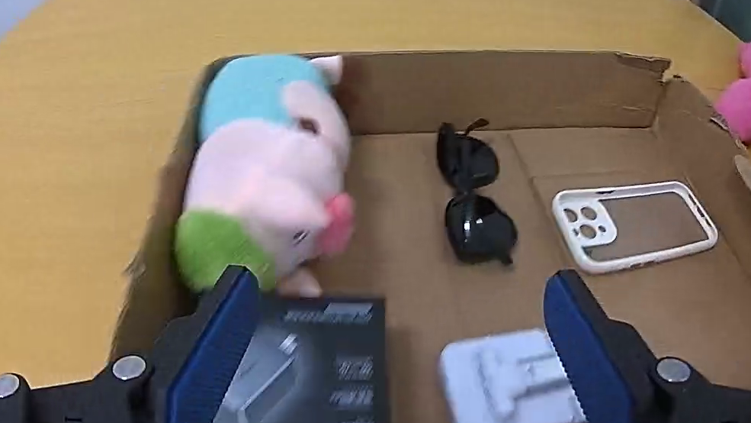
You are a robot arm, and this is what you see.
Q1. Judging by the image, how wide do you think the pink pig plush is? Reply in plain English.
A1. A grasp on the pink pig plush requires a jaw opening of about 95 millimeters.

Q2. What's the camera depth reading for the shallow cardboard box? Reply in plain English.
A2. Relative to the camera, the shallow cardboard box sits at a depth of 420 millimeters.

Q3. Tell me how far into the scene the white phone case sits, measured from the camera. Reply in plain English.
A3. The range from the camera to the white phone case is 345 millimeters.

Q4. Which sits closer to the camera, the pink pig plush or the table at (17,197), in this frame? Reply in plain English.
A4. Of the two, the pink pig plush and the table, the one nearest the camera is the pink pig plush.

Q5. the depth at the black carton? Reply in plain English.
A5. The distance between the lens and the black carton is 192 millimeters.

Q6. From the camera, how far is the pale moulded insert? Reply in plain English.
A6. The pale moulded insert is at a depth of 216 millimeters.

